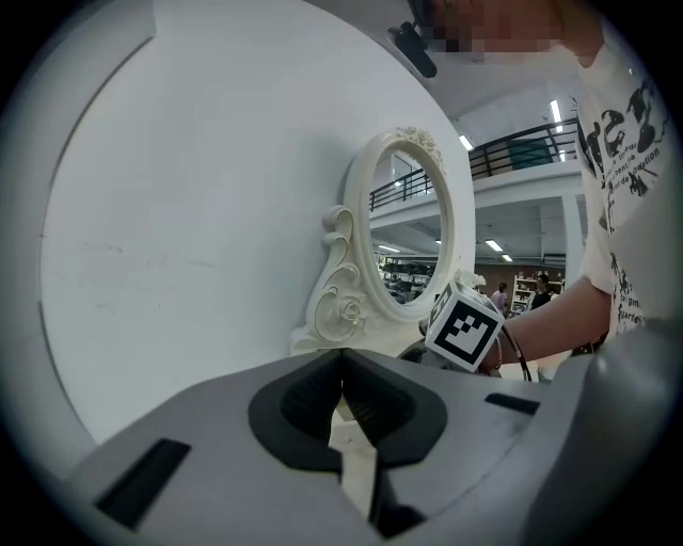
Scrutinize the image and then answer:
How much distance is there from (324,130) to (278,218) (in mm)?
302

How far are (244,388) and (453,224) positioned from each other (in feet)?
2.667

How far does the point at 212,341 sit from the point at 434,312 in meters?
0.436

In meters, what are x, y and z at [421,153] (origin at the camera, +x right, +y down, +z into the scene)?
(0.313, -0.465, 0.509)

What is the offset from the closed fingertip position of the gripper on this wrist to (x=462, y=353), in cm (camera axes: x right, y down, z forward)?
(11.9, 3.3, 2.4)

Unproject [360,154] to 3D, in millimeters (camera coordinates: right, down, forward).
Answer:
(52, -318, 377)

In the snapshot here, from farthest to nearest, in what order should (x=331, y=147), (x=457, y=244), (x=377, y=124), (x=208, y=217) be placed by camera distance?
(x=457, y=244)
(x=377, y=124)
(x=331, y=147)
(x=208, y=217)

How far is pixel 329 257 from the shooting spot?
39.5cm

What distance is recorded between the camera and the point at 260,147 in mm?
309

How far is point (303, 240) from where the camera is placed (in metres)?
0.373

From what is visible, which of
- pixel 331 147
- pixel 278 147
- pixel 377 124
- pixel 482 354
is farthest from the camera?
pixel 377 124

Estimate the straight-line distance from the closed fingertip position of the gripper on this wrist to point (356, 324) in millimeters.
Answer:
303

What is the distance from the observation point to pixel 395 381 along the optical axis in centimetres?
6.5

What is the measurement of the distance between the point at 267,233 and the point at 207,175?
0.196 m

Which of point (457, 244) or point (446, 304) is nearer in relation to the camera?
point (446, 304)

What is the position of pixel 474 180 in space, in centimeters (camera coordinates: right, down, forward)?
(249.5, -170.5, 226.6)

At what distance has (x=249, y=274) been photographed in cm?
32.4

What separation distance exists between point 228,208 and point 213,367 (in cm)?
36.9

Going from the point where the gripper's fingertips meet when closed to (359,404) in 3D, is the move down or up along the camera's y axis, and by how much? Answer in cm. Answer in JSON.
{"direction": "down", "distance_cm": 3.0}

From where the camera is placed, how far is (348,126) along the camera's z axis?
405mm

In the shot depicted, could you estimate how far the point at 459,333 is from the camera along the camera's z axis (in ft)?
0.455

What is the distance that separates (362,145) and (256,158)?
318mm

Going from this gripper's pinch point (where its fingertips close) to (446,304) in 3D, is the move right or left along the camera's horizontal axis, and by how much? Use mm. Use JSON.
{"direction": "right", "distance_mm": 107}

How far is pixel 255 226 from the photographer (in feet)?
1.061

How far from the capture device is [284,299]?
1.184ft

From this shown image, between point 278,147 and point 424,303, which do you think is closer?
point 278,147

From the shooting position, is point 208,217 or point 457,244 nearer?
point 208,217
